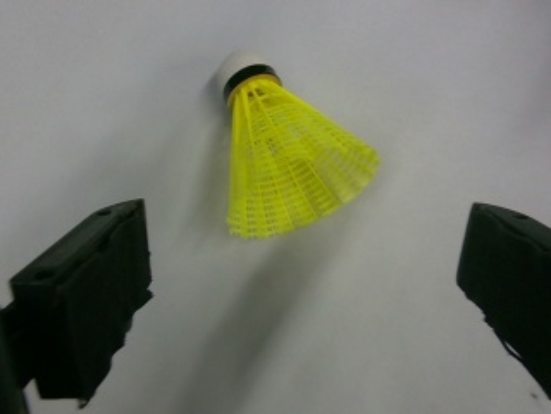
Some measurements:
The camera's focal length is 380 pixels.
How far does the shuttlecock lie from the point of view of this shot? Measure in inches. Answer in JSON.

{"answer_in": 6.5}

